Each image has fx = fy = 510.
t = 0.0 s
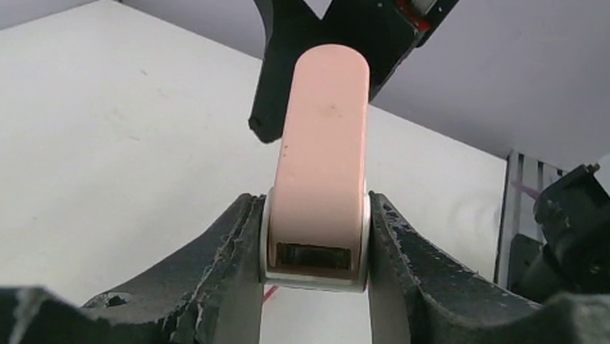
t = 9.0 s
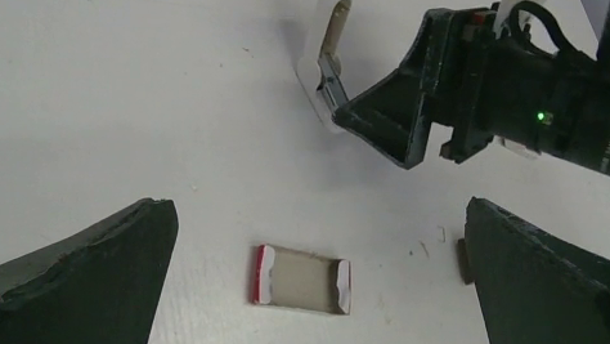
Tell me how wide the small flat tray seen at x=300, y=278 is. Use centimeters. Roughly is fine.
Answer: Around 4 centimeters
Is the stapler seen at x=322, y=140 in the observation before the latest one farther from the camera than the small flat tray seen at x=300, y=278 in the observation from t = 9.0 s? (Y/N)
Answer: N
